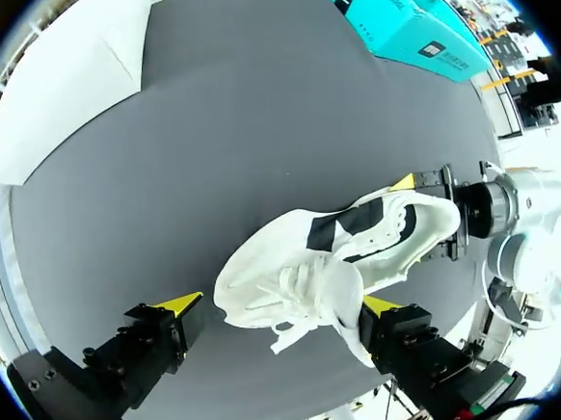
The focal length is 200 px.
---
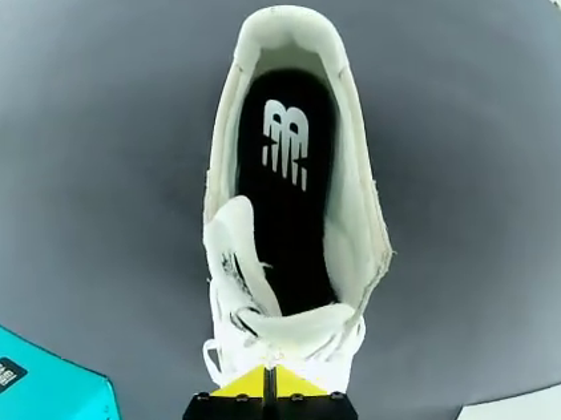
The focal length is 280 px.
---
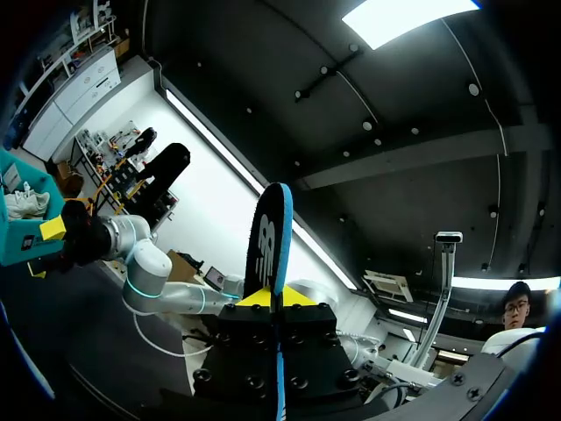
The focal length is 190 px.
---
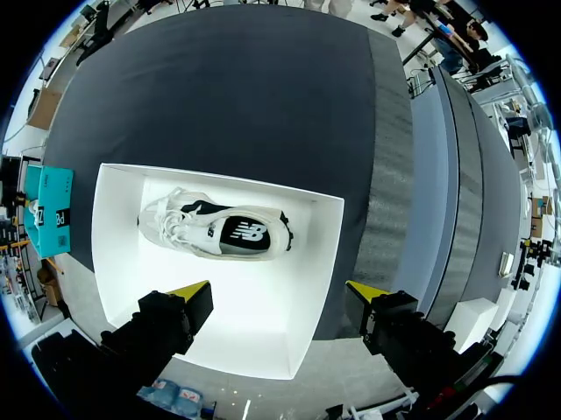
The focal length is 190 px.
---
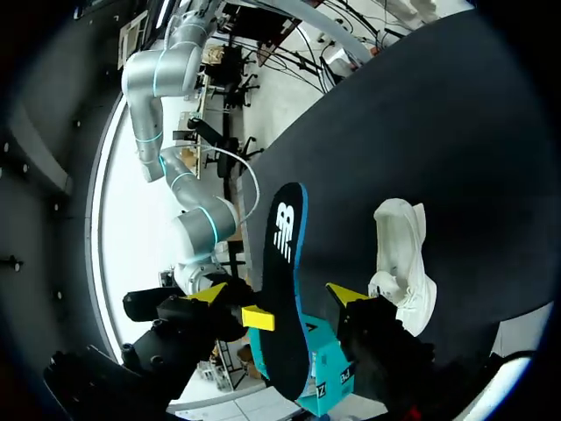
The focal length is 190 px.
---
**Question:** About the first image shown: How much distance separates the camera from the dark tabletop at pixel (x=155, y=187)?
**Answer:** About 217 millimetres.

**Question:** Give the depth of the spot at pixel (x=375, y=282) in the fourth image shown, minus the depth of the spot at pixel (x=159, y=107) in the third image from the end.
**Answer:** -2198 millimetres.

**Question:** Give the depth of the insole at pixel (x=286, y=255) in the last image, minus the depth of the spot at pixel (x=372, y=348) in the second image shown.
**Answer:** -42 millimetres.

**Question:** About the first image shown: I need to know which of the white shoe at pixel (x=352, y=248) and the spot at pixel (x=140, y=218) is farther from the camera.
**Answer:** The spot at pixel (x=140, y=218).

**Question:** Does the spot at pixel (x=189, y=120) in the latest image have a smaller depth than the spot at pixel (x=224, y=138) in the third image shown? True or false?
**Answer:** True.

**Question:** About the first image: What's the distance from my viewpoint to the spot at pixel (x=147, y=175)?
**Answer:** About 215 millimetres.

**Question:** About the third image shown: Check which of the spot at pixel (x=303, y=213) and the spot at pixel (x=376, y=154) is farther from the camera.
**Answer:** The spot at pixel (x=303, y=213).

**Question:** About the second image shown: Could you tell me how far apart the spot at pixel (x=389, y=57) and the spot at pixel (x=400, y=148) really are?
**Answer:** About 86 millimetres.

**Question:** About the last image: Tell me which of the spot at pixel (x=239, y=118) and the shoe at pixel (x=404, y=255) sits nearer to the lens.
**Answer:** The shoe at pixel (x=404, y=255).

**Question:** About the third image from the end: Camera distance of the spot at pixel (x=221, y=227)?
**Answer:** About 3100 millimetres.

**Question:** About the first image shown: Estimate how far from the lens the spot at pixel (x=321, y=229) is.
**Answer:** About 199 millimetres.

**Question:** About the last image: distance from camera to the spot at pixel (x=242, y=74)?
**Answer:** About 3017 millimetres.

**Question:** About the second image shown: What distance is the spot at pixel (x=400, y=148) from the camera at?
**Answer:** About 213 millimetres.

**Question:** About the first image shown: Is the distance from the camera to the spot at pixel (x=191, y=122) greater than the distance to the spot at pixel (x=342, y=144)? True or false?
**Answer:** False.

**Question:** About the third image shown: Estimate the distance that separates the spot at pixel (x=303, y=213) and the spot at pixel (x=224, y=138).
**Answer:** About 1932 millimetres.

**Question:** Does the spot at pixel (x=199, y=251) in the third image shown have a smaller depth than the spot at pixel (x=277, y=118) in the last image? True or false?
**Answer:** False.

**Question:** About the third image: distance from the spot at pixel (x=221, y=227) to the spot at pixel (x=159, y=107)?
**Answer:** About 2683 millimetres.

